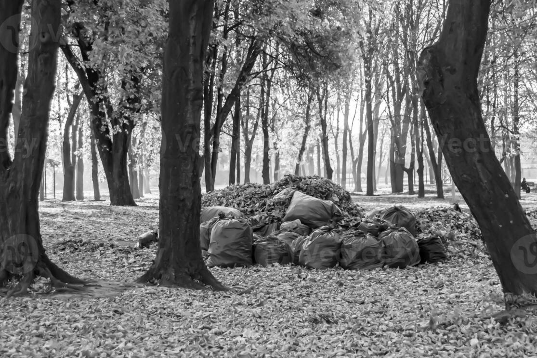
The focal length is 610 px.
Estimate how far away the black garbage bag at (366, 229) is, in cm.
851.6
